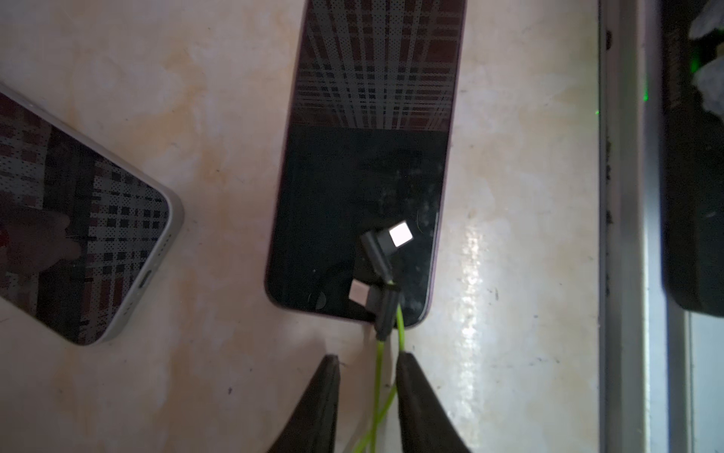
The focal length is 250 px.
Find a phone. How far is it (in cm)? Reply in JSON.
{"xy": [365, 176], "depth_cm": 11.2}
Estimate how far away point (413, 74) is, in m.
0.114
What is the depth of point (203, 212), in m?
0.118
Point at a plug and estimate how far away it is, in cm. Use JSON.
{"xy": [386, 305], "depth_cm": 9.8}
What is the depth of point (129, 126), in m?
0.122
